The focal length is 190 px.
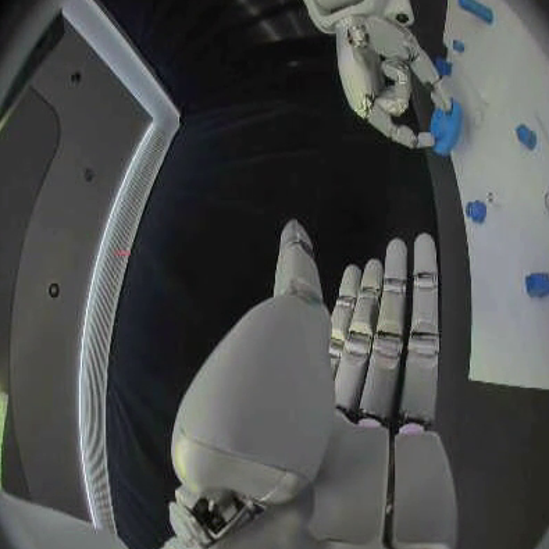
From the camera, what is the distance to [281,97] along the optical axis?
1.032 metres

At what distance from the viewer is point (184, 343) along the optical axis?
0.767 meters

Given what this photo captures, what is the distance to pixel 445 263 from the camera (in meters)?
0.238

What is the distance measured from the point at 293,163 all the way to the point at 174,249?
70.1 centimetres

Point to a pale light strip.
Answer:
(113,261)

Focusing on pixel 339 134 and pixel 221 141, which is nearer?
pixel 339 134

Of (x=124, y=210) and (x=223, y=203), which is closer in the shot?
(x=223, y=203)

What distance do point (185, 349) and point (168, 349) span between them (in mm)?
113

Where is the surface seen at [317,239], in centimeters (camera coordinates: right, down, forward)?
(15.8, -10.5, 68.7)

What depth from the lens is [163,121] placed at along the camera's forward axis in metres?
1.373

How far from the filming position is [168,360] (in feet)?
2.532

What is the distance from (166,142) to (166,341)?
4.519 feet

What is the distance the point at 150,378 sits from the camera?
0.782 metres

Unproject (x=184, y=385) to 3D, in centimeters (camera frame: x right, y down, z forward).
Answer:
(-39.6, 37.2, 70.6)

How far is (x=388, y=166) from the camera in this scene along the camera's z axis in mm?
663

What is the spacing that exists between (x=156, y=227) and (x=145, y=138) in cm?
81.5

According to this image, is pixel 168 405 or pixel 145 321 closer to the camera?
pixel 168 405

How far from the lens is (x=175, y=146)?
131.7 cm
